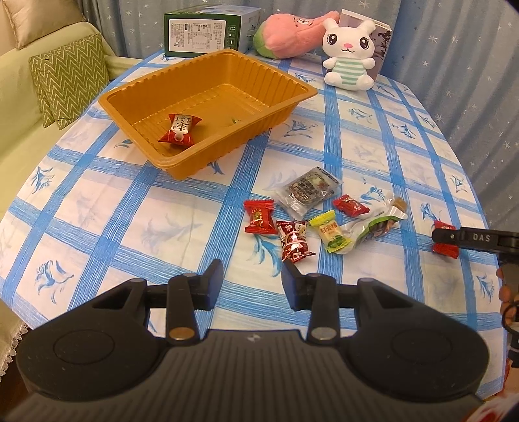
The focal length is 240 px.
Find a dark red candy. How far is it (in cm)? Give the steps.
Location: (295, 239)
Opposite edges: (293, 222), (299, 261)
Size in pixels = √((299 - 293)² + (261 - 222)²) = 39 px
Physical size ≈ 4.2 cm
Distance from the camera = focal length · physical size / size in pixels = 240 · 4.2 / 39 = 25.8 cm
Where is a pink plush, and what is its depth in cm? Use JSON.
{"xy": [292, 32], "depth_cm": 49.0}
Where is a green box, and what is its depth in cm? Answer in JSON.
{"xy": [201, 32], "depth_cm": 47.0}
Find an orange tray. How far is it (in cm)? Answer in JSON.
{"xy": [292, 104], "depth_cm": 30.8}
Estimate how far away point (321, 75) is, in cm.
53.8
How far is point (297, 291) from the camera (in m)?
0.095
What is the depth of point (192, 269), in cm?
22.6
